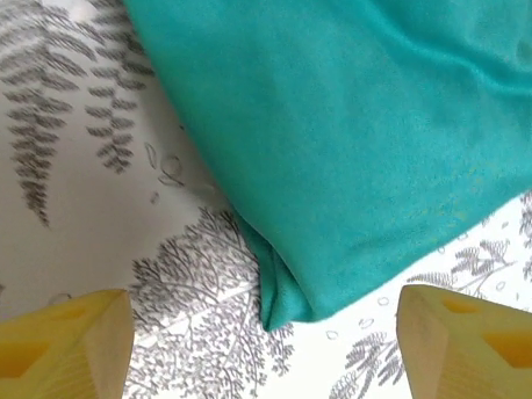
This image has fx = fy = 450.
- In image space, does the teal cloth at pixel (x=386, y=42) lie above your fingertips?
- Yes
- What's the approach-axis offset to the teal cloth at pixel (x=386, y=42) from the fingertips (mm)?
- 74 mm
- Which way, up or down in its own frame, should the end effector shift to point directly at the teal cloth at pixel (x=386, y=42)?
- Up
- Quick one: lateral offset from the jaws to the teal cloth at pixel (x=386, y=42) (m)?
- Right by 0.039 m
